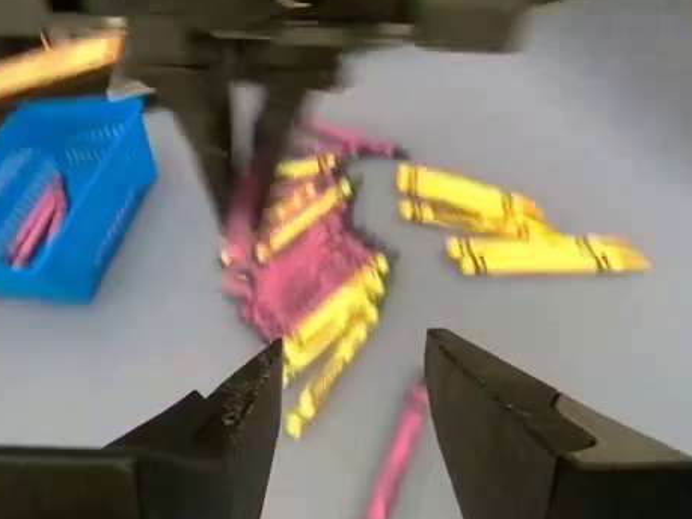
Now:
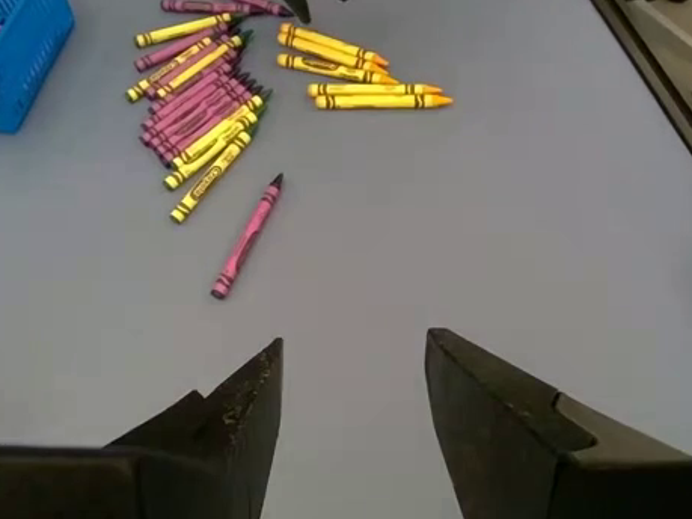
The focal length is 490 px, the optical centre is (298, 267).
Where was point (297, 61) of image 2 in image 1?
[426, 212]
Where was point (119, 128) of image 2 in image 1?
[210, 300]
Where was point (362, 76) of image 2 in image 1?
[515, 231]
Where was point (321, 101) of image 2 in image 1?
[468, 265]
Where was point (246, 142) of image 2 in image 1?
[374, 322]
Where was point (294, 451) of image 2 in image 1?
out of view
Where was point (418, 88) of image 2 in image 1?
[595, 246]
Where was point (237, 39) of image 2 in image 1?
[346, 188]
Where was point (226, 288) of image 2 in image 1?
out of view
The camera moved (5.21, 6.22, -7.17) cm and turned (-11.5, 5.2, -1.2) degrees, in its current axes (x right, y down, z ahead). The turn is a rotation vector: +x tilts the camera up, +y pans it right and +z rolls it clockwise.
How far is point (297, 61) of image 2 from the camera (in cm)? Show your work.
Match in image 1: (426, 212)
Lens distortion: small
Without the rotation = (426, 212) rotated by (11.5, -5.2, 1.2) degrees = (386, 113)
Parallax in x = 386 - 297 = 89 px
Pixels from centre = 386 - 298 = 88 px
Depth = (focal length * move right - pixels from centre * move ahead) / parallax = (490 * 5.21 - 88 * (-7.17)) / 89 = (2552.9 - (-630.96)) / 89 = 3183.86 / 89 = 35.8 cm
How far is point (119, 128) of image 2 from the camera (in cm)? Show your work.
Match in image 1: (210, 300)
Lens distortion: small
Without the rotation = (210, 300) rotated by (11.5, -5.2, 1.2) degrees = (163, 198)
Parallax in y = 198 - 128 = 70 px
Pixels from centre = 198 - 267 = -69 px
Depth = (focal length * move down - pixels from centre * move ahead) / parallax = (490 * 6.22 - (-69) * (-7.17)) / 70 = (3047.8 - 494.73) / 70 = 2553.07 / 70 = 36.5 cm
